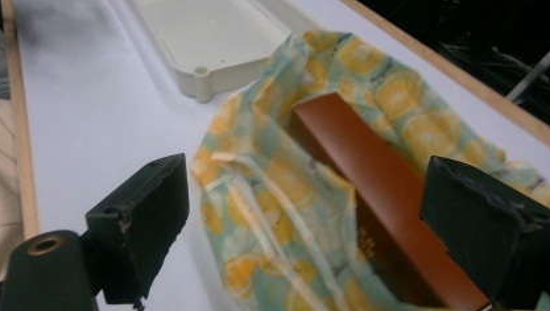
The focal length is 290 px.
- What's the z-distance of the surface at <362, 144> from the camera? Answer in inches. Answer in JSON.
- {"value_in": 9}
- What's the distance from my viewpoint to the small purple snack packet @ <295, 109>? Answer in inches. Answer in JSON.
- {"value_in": null}
